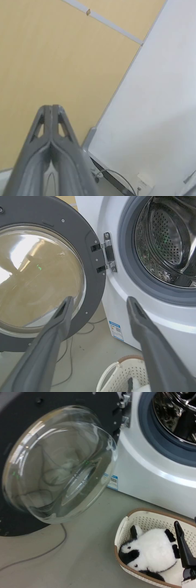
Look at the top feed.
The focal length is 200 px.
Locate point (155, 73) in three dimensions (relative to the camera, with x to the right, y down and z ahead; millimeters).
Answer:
(310, -134, 1211)

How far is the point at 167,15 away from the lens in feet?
3.827

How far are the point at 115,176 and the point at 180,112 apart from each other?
547 mm

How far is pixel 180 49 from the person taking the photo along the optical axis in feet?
3.783

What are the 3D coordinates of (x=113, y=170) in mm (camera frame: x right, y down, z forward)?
(96, 468, 1345)

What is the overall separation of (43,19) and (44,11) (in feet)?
0.074

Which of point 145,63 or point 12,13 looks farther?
point 145,63

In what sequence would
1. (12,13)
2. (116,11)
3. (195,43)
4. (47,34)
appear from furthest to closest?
(195,43) → (116,11) → (47,34) → (12,13)

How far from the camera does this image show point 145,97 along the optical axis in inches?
48.87

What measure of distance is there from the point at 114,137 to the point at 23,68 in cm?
86.1

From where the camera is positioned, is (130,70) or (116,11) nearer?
(116,11)

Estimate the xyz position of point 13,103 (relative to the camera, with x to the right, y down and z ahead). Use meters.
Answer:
(-0.286, 0.019, 0.651)

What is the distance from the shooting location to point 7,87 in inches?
23.57

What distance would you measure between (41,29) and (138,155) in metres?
0.964

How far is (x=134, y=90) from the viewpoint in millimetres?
1264

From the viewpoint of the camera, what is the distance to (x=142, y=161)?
1271 mm

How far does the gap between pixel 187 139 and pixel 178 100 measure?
213 millimetres

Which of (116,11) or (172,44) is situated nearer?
(116,11)

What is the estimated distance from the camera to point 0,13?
48.2 cm

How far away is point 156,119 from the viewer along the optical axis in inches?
48.22

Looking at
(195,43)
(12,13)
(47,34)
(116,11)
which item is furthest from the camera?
(195,43)

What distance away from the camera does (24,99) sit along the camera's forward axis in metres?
0.686

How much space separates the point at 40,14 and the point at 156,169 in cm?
105.6
